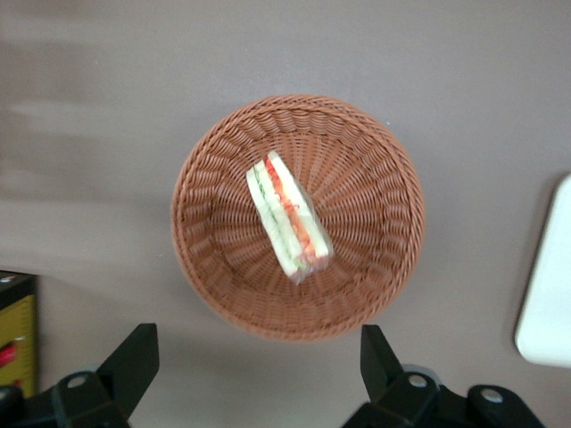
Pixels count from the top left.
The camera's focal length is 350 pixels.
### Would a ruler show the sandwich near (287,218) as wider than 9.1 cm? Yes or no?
No

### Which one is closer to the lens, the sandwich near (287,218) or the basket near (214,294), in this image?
The sandwich

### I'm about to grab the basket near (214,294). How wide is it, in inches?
11.4 in

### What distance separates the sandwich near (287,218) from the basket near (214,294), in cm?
15.1 cm

